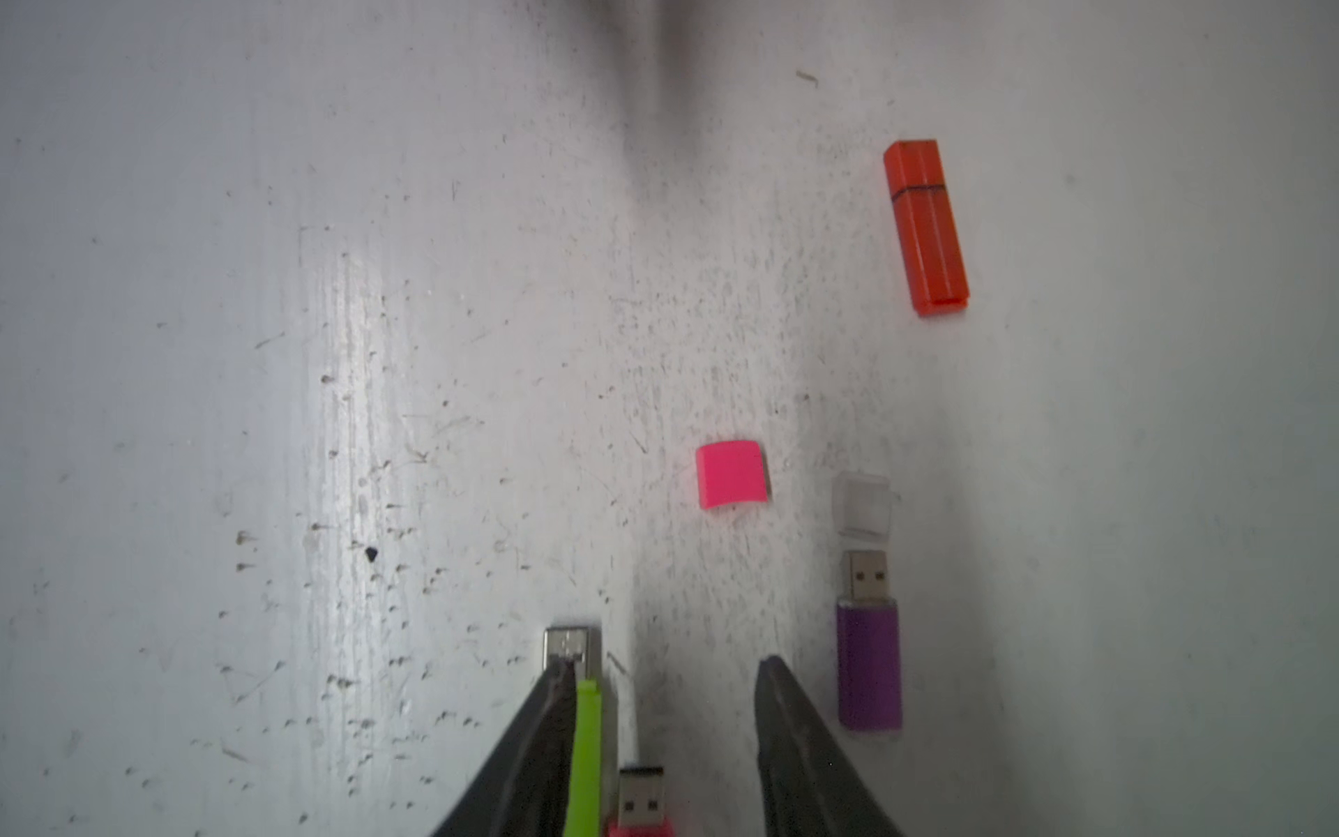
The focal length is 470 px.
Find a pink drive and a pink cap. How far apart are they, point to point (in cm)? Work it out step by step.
Pink drive: pixel (639, 797), depth ~ 12.2 cm
Pink cap: pixel (731, 473), depth ~ 13.4 cm
Gap in the image plane ~ 8.2 cm
Depth gap = 13.4 - 12.2 = 1.2 cm
Straight-line distance = sqrt(gap in the image plane**2 + depth gap**2) = sqrt(8.2**2 + 1.2**2) = 8.3 cm
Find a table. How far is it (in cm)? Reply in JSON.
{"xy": [217, 290], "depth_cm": 12.8}
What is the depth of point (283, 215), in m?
0.133
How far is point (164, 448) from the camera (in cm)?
12.1
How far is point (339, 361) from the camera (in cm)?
13.0
